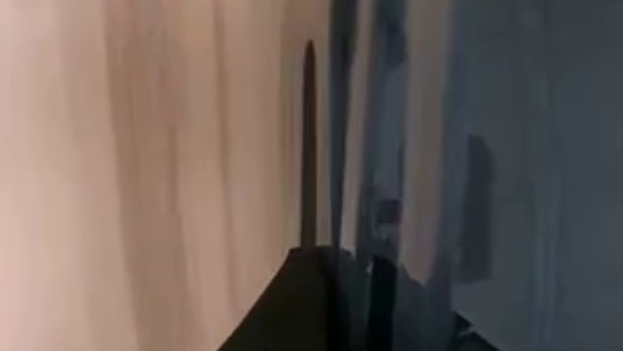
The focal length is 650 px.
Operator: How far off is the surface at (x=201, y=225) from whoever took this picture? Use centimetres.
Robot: 31.3 cm
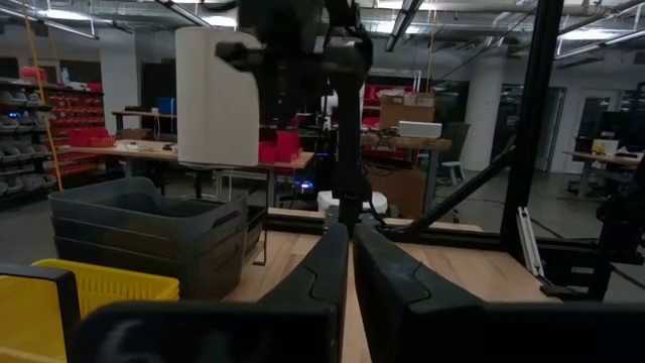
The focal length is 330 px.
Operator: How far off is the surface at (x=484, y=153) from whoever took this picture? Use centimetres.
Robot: 467.1 cm
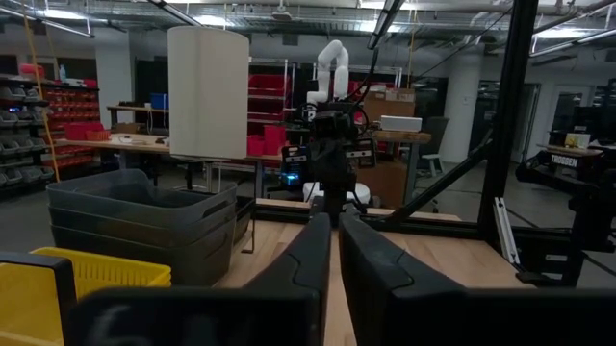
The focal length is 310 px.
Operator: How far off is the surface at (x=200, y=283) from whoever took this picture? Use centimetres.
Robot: 44.6 cm
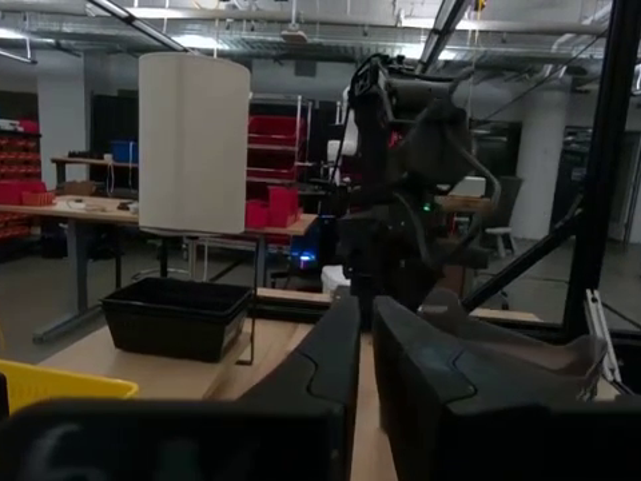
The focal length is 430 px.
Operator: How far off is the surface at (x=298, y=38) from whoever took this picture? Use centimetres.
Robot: 420.4 cm
